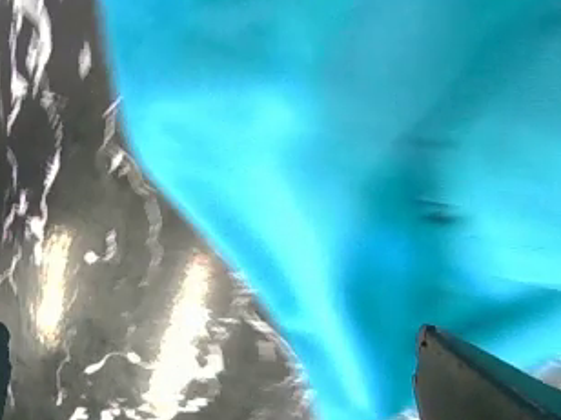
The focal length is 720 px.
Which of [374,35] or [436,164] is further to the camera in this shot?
[436,164]

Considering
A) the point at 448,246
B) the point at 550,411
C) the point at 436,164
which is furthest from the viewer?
the point at 448,246

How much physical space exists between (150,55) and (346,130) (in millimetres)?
67

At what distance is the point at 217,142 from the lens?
8.42 inches

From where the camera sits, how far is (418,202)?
0.702 feet

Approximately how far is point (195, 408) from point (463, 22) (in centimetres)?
23.5

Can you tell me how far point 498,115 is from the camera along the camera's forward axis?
195 millimetres

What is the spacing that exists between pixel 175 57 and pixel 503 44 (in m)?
0.09

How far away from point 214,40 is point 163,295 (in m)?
0.14

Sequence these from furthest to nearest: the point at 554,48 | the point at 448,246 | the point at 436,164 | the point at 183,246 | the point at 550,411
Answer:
the point at 183,246
the point at 448,246
the point at 436,164
the point at 554,48
the point at 550,411

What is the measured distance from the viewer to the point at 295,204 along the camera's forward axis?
0.21 m

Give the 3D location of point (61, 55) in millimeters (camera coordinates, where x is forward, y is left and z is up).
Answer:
(274, 86, 60)

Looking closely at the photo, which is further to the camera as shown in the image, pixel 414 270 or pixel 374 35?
pixel 414 270

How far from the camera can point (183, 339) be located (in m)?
0.33

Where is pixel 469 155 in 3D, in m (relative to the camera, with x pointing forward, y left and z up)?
(0.204, -0.052, 0.015)

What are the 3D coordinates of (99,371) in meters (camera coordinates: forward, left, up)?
(0.364, 0.095, -0.085)

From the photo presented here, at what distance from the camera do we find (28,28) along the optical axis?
274 millimetres

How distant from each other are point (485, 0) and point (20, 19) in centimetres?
17.9

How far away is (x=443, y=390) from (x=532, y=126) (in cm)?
9.2

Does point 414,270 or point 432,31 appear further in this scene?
point 414,270

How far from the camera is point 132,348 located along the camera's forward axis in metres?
0.34

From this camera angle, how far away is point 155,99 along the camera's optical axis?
21.8 centimetres

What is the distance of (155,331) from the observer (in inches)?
13.00
